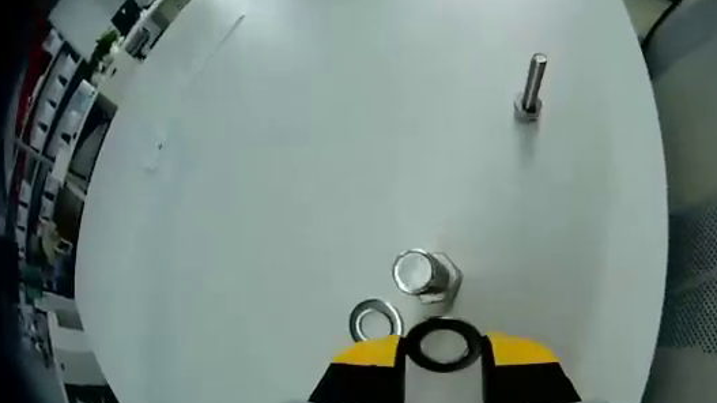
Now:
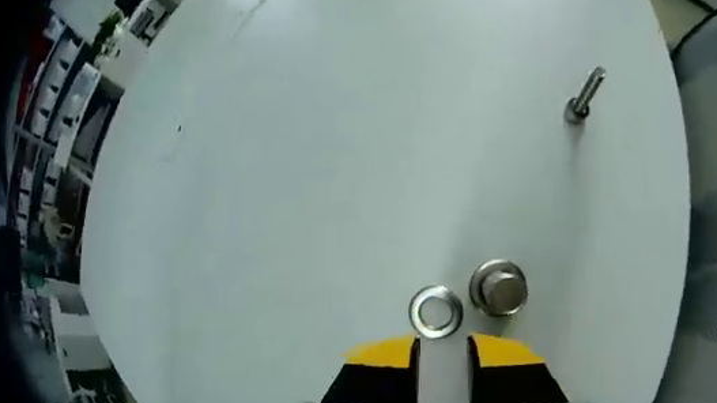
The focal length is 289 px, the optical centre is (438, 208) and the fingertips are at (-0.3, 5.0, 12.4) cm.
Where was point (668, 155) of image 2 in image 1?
[639, 148]
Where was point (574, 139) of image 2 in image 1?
[528, 137]
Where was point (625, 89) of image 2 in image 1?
[587, 81]
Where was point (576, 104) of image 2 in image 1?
[524, 99]
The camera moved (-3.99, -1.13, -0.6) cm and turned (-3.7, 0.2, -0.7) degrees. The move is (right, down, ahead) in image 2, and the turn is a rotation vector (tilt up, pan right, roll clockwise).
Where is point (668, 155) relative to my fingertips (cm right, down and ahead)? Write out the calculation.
In image 1: (639, 148)
Lens distortion: too large to triangulate
Depth by eye ≈ 19.2 cm
Right of the camera ≈ 20.4 cm
Down from the camera ≈ -4.6 cm
Offset = (right, down, depth) − fingertips = (20.4, -4.6, 19.2) − (-0.3, 5.0, 12.4) = (20.7, -9.6, 6.8) cm
Between the fingers? no
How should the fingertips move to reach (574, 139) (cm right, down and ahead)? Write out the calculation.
In image 1: (528, 137)
Lens distortion: too large to triangulate
Depth by eye ≈ 20.4 cm
Right of the camera ≈ 10.7 cm
Down from the camera ≈ -5.4 cm
Offset = (right, down, depth) − fingertips = (10.7, -5.4, 20.4) − (-0.3, 5.0, 12.4) = (11.0, -10.4, 8.0) cm
Between the fingers? no
